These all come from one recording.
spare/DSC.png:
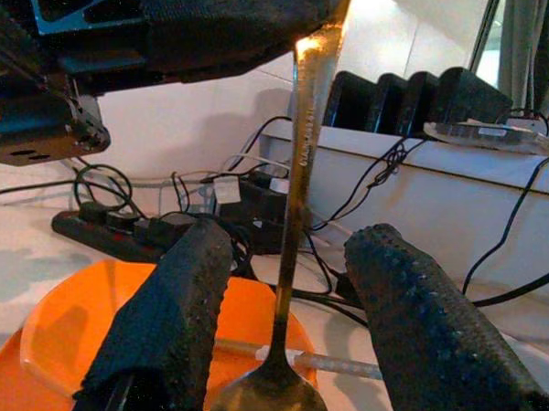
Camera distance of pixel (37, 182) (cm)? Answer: Around 60.7 cm
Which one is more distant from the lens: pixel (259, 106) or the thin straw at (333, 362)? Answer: Pixel (259, 106)
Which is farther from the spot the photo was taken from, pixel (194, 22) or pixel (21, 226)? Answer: Pixel (21, 226)
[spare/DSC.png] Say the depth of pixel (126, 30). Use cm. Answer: Around 7.4 cm
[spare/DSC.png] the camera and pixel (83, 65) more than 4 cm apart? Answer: Yes
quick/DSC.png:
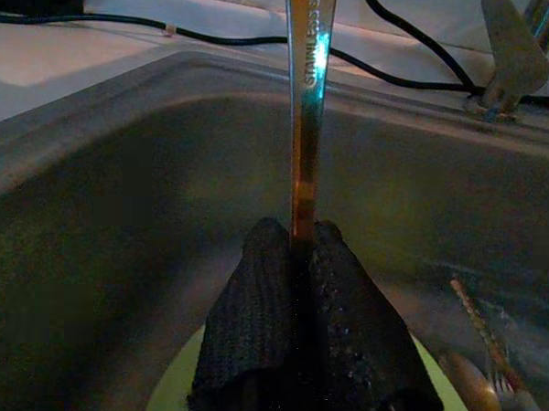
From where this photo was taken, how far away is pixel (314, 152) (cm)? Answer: Around 7.9 cm
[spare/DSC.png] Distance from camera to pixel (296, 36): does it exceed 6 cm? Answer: Yes
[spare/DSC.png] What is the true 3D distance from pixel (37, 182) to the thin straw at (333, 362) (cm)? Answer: Around 59.8 cm
